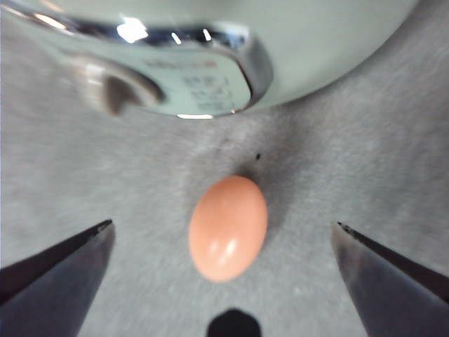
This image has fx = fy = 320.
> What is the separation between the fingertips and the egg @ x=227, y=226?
Roughly 3.5 cm.
